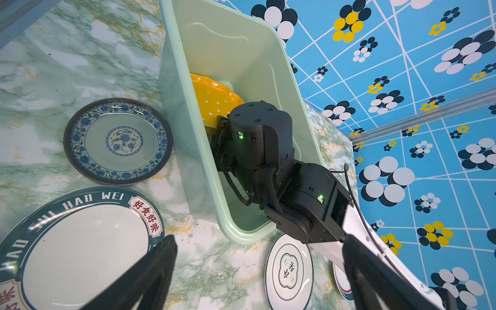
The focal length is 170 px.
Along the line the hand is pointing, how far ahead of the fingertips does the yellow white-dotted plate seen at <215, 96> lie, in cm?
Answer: Approximately 39.6 centimetres
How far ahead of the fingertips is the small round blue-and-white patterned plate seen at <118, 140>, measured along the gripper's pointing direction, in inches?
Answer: Approximately 8.9 inches
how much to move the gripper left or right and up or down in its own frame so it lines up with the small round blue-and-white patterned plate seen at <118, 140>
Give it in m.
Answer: Left by 0.253 metres, down by 0.047 metres
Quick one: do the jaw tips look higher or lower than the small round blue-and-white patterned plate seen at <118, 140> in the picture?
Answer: Lower
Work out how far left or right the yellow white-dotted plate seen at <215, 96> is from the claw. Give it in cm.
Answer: Left by 10.7 centimetres
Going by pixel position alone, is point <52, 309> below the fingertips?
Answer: Yes
